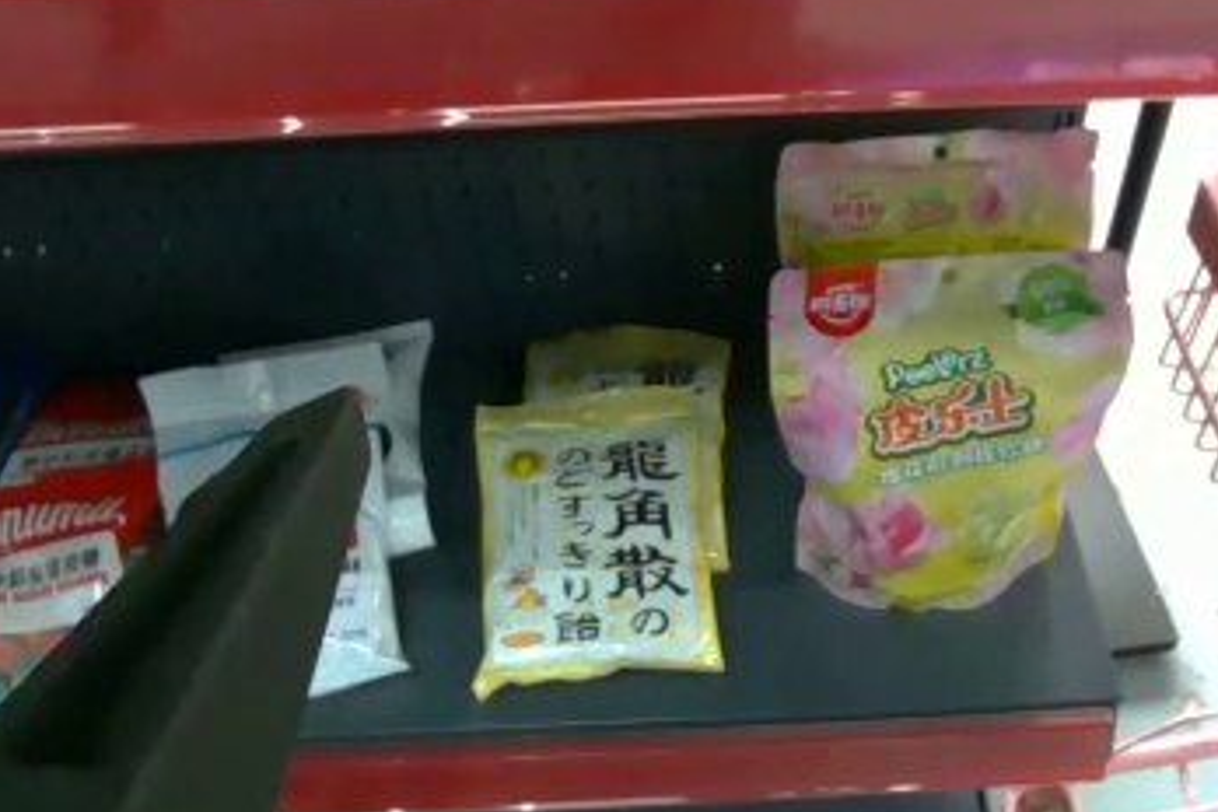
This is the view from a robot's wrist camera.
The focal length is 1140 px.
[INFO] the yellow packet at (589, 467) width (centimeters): 12.1
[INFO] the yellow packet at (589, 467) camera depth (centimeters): 67.1
